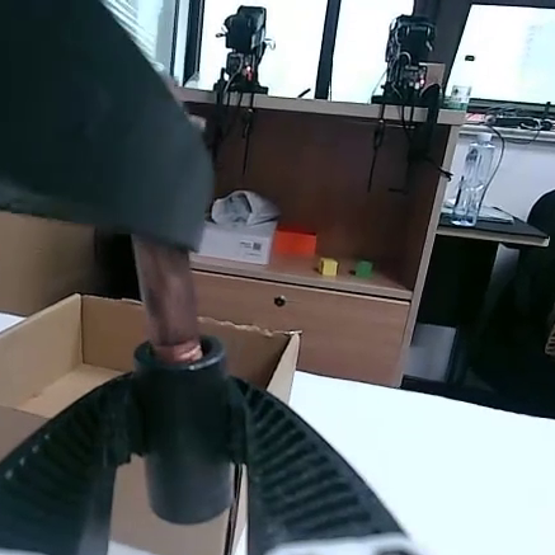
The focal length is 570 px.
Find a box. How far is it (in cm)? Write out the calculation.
Location: (240, 244)
Edge pixels: (234, 261), (238, 226)
Span in pixels = sqrt((238 - 234)^2 + (261 - 226)^2) = 35 px
Real span: about 7.6 cm
Distance = focal length * real span / span in pixels = 570 * 7.6 / 35 = 123.8 cm
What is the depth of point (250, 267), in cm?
119.9
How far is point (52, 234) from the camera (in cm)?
135.6
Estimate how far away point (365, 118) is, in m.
1.042
